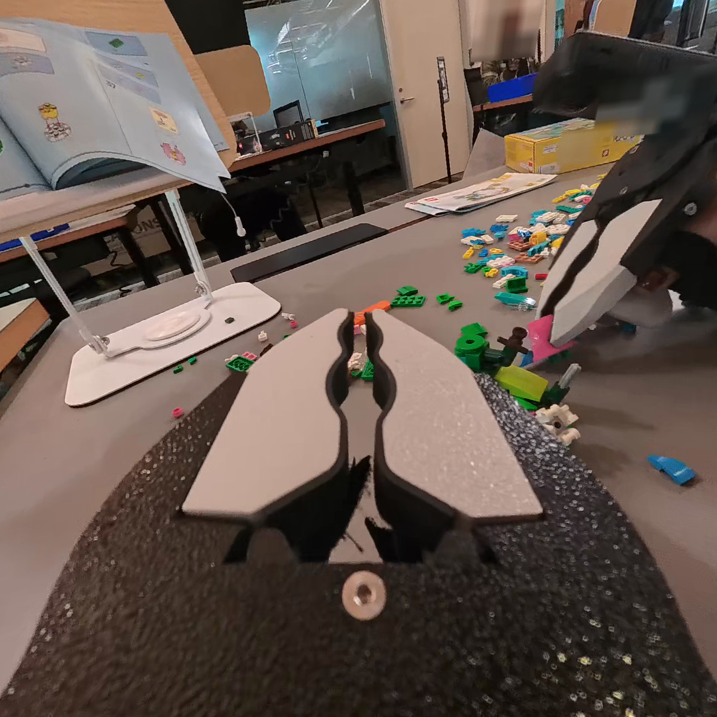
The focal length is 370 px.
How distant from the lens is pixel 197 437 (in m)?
0.08

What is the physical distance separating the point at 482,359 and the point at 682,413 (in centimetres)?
10.2

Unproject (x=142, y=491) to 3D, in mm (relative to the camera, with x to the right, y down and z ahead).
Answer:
(-39, 24, 68)

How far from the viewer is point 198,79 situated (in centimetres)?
40.4

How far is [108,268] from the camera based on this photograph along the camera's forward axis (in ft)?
7.96

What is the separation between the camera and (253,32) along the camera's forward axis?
3100 millimetres

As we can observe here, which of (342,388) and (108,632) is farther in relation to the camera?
(342,388)

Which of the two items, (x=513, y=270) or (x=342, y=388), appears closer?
(x=342, y=388)

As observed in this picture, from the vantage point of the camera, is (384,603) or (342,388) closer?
(384,603)

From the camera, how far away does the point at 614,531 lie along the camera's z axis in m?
0.06

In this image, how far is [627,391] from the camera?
0.693 ft

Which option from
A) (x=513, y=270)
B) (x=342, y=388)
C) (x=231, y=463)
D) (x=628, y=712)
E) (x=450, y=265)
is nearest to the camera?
(x=628, y=712)

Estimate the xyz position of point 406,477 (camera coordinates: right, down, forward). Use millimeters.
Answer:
(9, 22, 71)

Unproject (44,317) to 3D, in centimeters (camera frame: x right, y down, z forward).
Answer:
(-47.4, -6.4, 55.5)

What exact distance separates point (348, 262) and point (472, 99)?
305.7 centimetres

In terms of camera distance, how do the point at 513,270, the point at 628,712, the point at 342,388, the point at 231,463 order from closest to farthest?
the point at 628,712
the point at 231,463
the point at 342,388
the point at 513,270

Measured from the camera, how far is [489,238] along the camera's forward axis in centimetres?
44.0

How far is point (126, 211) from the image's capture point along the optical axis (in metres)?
1.51

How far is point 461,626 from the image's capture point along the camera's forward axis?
0.05 m

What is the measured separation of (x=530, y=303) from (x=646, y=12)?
347.6 centimetres

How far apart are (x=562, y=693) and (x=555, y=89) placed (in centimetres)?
26.5

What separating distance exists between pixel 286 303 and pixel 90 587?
39.6cm

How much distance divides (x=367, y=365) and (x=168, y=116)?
33.1cm
